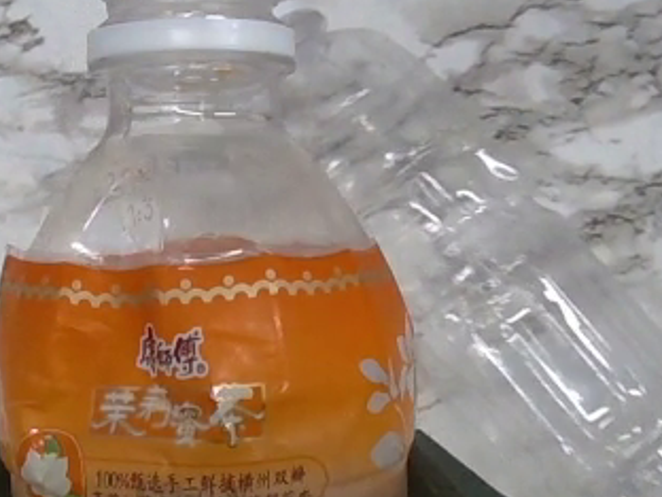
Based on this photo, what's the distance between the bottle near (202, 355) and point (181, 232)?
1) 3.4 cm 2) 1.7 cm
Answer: 2) 1.7 cm
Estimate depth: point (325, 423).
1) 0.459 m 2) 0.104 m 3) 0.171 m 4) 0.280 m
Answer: 2) 0.104 m
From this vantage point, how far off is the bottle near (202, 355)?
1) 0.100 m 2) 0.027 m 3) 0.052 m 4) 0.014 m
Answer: 1) 0.100 m
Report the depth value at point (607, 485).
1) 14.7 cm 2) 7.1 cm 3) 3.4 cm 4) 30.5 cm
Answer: 4) 30.5 cm
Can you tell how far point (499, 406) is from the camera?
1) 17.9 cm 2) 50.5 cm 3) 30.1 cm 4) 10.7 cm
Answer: 3) 30.1 cm
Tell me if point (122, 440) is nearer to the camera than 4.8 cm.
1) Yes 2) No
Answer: 2) No
